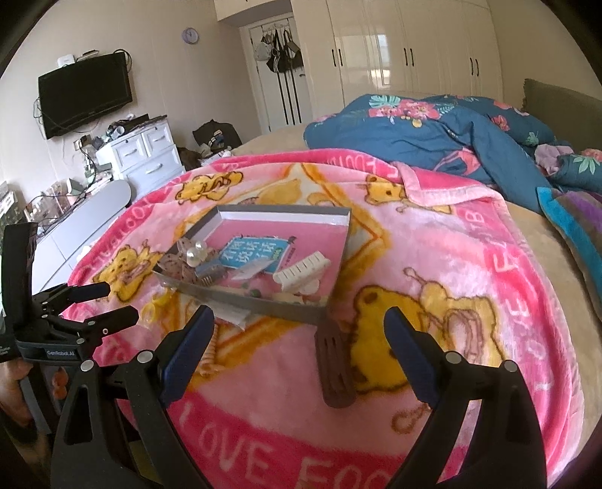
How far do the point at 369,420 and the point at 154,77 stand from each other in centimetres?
245.7

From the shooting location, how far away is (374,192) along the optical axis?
1.619 ft

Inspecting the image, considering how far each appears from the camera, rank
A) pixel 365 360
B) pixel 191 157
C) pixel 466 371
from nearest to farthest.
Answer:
pixel 466 371 → pixel 365 360 → pixel 191 157

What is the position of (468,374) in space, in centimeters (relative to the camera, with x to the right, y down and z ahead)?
(6.0, 4.5, 5.6)

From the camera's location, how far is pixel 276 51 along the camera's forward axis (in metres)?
2.36

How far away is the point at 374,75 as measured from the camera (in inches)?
75.08

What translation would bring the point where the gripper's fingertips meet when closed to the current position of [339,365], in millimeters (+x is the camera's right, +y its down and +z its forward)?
(41, 86, 86)

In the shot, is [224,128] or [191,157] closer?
[191,157]

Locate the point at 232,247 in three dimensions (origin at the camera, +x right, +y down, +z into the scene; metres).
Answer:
(-0.125, 0.001, 0.418)

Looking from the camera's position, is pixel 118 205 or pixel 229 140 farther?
pixel 229 140

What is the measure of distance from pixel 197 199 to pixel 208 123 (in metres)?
1.97

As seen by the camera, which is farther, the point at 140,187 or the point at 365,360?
the point at 140,187

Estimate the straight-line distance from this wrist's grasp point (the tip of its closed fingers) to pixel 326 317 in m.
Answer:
0.14

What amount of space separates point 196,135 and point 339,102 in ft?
5.30

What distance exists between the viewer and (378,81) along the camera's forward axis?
76.48 inches

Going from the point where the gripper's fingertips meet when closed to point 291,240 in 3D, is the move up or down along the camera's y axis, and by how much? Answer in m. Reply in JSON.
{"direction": "up", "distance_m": 0.049}

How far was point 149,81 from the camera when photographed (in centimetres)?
129.8

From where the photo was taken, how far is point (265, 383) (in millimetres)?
213

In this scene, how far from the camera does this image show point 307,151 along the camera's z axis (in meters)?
0.69

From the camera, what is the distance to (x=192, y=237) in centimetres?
43.6

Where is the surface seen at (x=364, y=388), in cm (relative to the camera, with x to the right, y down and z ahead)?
(6.5, 14.0, 19.2)

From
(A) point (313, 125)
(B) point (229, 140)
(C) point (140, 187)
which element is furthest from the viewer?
(B) point (229, 140)

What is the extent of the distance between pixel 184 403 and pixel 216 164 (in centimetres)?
78.1

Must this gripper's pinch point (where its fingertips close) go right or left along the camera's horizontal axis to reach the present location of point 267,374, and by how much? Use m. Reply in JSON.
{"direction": "left", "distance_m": 0.036}

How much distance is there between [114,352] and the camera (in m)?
0.24

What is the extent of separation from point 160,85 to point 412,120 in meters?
2.16

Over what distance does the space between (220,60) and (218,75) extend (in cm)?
24.8
